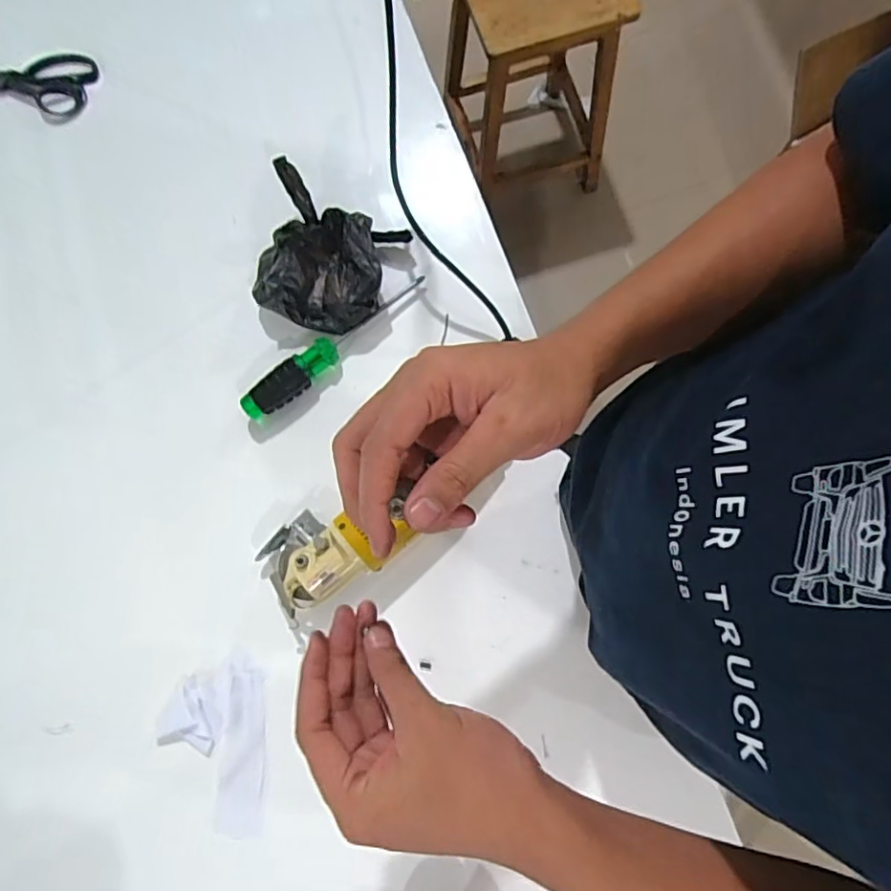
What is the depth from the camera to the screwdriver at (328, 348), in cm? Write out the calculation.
Edges: (244, 413), (424, 278)
Physical size across the line of sight ≈ 22.5 cm
Size in pixels = √((424 - 244)² + (413 - 278)²) = 225 px
Focal length ≈ 590 px
Distance from the camera = focal length · physical size / size in pixels = 590 · 22.5 / 225 = 59.0 cm
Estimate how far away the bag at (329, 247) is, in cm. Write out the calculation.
Edges: (275, 172), (412, 238)
Physical size across the line of sight ≈ 15.5 cm
Size in pixels = √((412 - 275)² + (238 - 172)²) = 152 px
Distance from the camera = focal length · physical size / size in pixels = 590 · 15.5 / 152 = 60.2 cm
